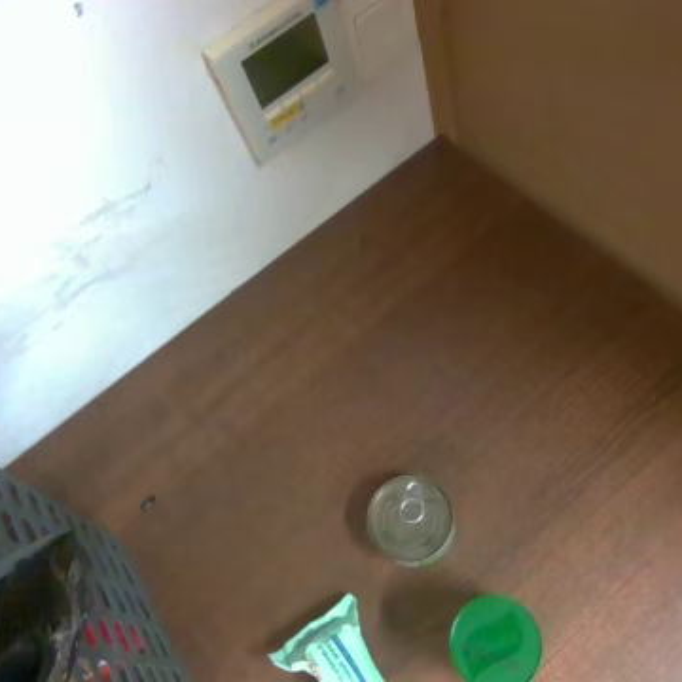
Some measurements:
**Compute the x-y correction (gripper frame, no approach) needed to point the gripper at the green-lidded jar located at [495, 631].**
Right by 6.1 cm, then down by 30.0 cm

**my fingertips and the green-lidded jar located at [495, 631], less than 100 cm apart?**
Yes

